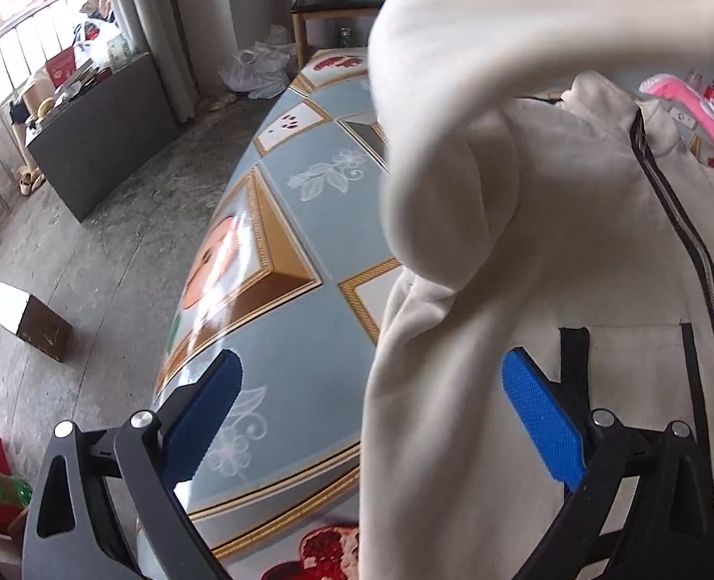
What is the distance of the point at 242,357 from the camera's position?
0.146m

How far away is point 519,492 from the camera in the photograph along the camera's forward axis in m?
0.105

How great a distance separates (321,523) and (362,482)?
0.026 meters

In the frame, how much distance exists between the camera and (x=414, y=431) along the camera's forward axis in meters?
0.119

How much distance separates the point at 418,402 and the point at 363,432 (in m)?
0.026

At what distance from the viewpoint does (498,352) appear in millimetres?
132

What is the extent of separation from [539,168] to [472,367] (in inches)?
6.10

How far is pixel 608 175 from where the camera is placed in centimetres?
19.1

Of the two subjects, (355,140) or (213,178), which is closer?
(355,140)

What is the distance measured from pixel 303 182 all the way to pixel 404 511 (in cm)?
19.5

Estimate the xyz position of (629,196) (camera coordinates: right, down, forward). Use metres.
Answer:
(0.219, -0.070, 0.181)

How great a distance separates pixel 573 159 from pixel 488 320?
0.173 m

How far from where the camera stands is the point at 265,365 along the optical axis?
5.62 inches

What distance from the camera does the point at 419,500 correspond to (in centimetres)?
10.6

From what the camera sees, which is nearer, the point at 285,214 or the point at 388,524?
the point at 388,524

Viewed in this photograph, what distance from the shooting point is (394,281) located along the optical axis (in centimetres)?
16.4

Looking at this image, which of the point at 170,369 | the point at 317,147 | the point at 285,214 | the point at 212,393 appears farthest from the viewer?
the point at 317,147

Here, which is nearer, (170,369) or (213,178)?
(170,369)

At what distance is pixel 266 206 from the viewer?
7.76 inches

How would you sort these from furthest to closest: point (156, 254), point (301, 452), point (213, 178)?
point (213, 178)
point (156, 254)
point (301, 452)

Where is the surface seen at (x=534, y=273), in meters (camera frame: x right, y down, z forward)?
(0.092, -0.007, 0.149)

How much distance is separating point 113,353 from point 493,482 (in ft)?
2.866

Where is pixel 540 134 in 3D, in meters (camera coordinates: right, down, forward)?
(0.151, -0.126, 0.212)
